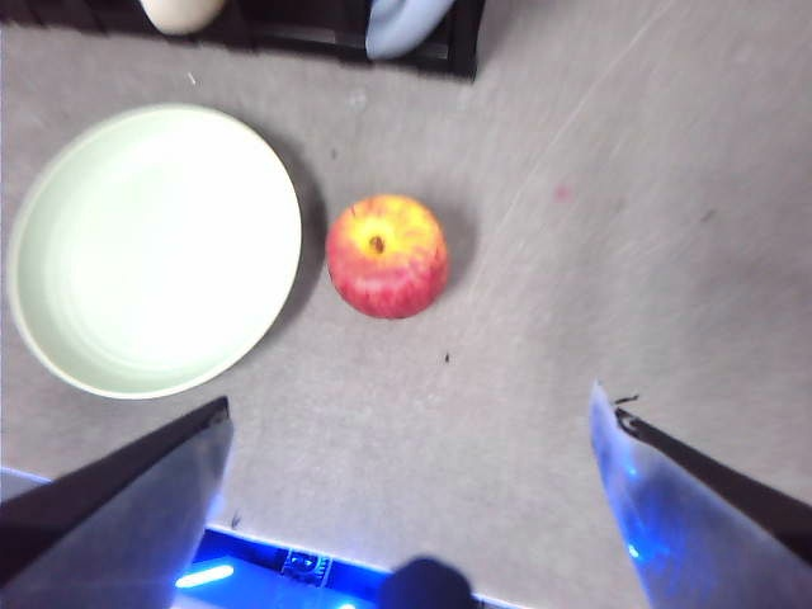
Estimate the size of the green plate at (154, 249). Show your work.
True span ≈ 20.2 cm
Edges: (41, 364), (264, 141)
Apparent span = √((264 - 41)² + (364 - 141)²) = 315 px
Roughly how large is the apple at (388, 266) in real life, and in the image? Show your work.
True span ≈ 7.1 cm
Edges: (384, 194), (392, 318)
Apparent span = √((392 - 384)² + (318 - 194)²) = 124 px
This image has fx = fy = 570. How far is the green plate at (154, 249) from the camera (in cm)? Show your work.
Depth = focal length × true span / apparent span = 570 × 20.2 / 315 = 36.6 cm
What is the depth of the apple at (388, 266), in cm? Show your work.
Depth = focal length × true span / apparent span = 570 × 7.1 / 124 = 32.6 cm
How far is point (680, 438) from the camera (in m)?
0.334
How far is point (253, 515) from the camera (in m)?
0.352
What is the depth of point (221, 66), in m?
0.429
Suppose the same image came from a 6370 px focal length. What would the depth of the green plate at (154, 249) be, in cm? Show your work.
Depth = focal length × true span / apparent span = 6370 × 20.2 / 315 = 408.5 cm
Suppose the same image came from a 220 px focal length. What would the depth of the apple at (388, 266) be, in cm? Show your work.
Depth = focal length × true span / apparent span = 220 × 7.1 / 124 = 12.6 cm
